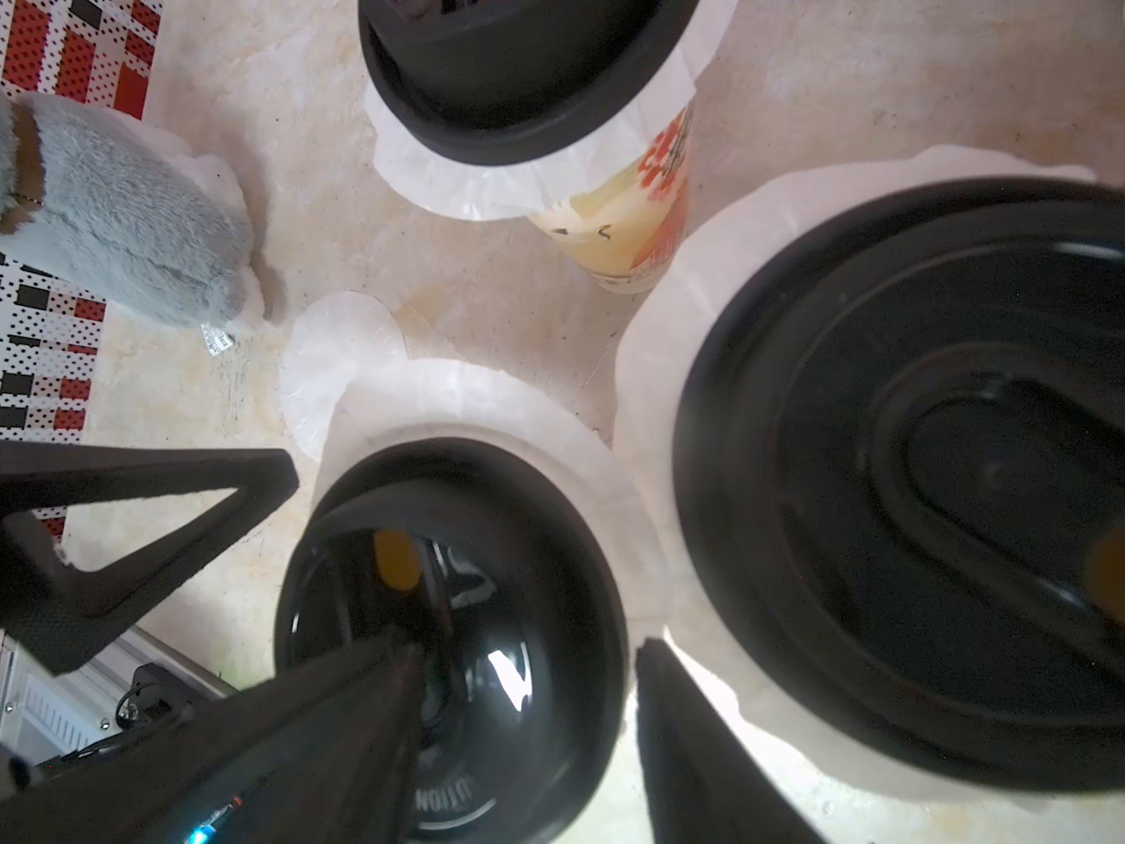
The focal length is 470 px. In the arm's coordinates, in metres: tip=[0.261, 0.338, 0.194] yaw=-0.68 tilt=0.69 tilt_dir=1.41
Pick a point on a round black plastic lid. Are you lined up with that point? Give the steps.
Round black plastic lid: at (512, 610)
Going straight down, the gripper lands at: (527, 684)
Offset right in the image ≈ -0.001 m
Offset up in the image ≈ 0.015 m
Image right, in the arm's axes = (cos(yaw), sin(yaw)) = (cos(-0.68), sin(-0.68)) = (0.778, -0.629)
Image up, in the arm's axes = (-sin(yaw), cos(yaw)) = (0.629, 0.778)
Move = offset right × image right + offset up × image up = -0.001 × (0.778, -0.629) + 0.015 × (0.629, 0.778) = (0.009, 0.012) m
Goal = tip + move = (0.261, 0.338) + (0.009, 0.012) = (0.270, 0.350) m
Length of the move = √(0.009² + 0.012²) = 0.015 m
Lined up (within 0.02 m)? 0.015 < 0.02, so yes
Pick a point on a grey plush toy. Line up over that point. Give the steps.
Grey plush toy: at (86, 191)
Going straight down, the gripper lands at: (527, 684)
Offset right in the image ≈ -0.321 m
Offset up in the image ≈ 0.202 m
Image right, in the arm's axes = (cos(yaw), sin(yaw)) = (cos(-0.68), sin(-0.68)) = (0.778, -0.629)
Image up, in the arm's axes = (-sin(yaw), cos(yaw)) = (0.629, 0.778)
Move = offset right × image right + offset up × image up = -0.321 × (0.778, -0.629) + 0.202 × (0.629, 0.778) = (-0.123, 0.359) m
Goal = tip + move = (0.261, 0.338) + (-0.123, 0.359) = (0.138, 0.697) m
Length of the move = √((-0.123)² + 0.359²) = 0.379 m
Lined up already (within 0.02 m)? 0.379 ≥ 0.02, so no
